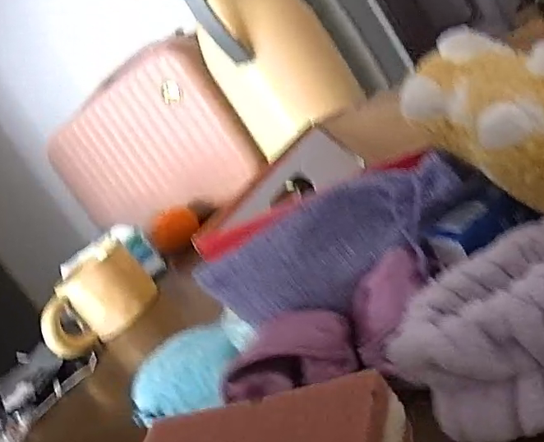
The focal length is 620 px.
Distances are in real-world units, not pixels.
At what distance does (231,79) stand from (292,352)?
486mm

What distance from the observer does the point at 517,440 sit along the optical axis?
0.653 feet

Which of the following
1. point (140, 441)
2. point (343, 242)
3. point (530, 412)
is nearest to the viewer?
point (530, 412)

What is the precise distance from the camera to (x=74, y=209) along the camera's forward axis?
4000 mm

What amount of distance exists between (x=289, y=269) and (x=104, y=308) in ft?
1.379

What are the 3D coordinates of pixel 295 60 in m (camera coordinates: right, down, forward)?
(0.023, -0.177, 0.657)

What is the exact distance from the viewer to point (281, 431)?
15.7cm

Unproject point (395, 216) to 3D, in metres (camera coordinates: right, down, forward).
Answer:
(0.055, -0.003, 0.270)

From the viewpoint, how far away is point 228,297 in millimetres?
285

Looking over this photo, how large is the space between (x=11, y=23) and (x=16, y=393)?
3.466 metres

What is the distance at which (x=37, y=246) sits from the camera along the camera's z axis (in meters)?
4.346

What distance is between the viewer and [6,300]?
74.0 cm

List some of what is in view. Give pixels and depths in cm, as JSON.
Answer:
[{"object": "yellow paw plush", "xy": [529, 124], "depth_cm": 20.0}, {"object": "lilac fluffy headband", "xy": [537, 330], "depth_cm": 17.9}]

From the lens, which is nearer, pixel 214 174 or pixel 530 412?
pixel 530 412

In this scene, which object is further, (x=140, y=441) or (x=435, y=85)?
(x=140, y=441)

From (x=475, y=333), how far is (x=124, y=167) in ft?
2.367

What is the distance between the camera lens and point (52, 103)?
362.7 cm

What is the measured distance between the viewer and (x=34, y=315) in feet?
2.502
